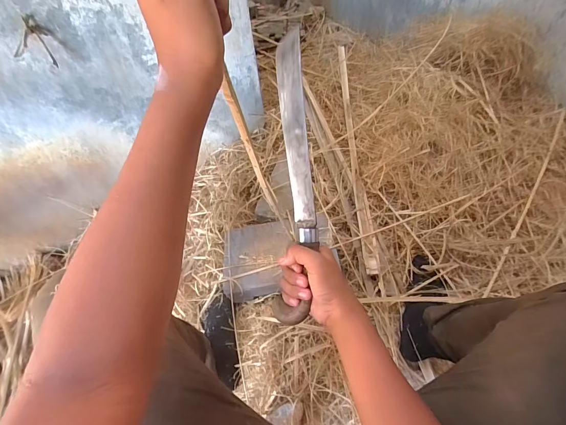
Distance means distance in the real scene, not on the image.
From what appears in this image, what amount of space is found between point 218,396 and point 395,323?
453 mm

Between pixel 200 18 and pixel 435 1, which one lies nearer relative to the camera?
pixel 200 18

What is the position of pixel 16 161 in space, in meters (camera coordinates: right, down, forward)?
(-0.601, -0.116, 0.704)

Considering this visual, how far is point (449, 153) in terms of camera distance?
766 millimetres

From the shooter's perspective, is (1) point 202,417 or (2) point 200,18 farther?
(1) point 202,417

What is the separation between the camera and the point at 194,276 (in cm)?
83.4

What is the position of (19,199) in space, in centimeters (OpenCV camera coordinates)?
(-66.1, -3.3, 78.2)

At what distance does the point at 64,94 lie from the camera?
65.8cm

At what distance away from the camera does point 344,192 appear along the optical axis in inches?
34.20

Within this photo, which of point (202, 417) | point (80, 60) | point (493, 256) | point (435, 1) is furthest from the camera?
point (435, 1)

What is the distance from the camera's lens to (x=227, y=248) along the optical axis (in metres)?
0.78

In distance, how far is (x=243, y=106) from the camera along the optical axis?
2.983 ft

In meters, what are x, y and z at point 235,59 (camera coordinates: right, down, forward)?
(-0.121, -0.391, 0.798)

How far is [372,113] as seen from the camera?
96.4cm

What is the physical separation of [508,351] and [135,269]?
14.63 inches

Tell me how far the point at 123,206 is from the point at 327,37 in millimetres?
1427

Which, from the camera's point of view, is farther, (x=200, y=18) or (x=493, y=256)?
(x=493, y=256)

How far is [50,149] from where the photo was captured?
0.73 m

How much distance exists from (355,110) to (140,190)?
2.968ft

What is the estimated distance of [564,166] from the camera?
74.0 centimetres

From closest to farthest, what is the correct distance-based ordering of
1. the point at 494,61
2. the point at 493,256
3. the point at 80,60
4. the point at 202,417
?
the point at 202,417, the point at 80,60, the point at 493,256, the point at 494,61

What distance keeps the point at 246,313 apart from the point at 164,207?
584 mm

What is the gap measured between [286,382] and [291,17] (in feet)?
5.19
